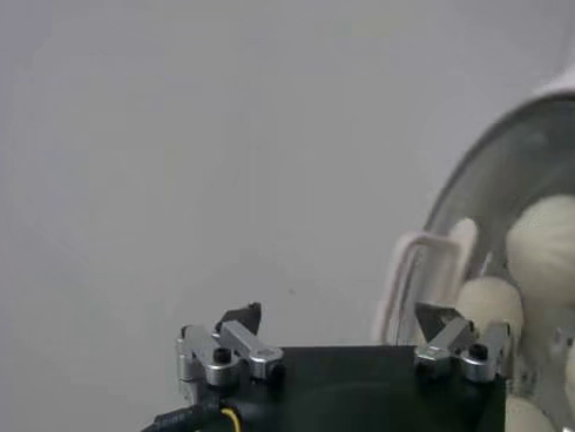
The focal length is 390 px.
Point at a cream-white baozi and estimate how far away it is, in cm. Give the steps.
Position in the image: (563, 234)
Opposite edges: (547, 300), (572, 196)
Apparent size = √((572 − 547)² + (300 − 196)²) = 107 px
Physical size ≈ 7.4 cm
Distance = focal length × physical size ÷ apparent size = 390 × 7.4 ÷ 107 = 27.0 cm
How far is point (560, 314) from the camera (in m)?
0.273
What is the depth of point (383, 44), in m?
0.577
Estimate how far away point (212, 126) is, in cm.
55.8
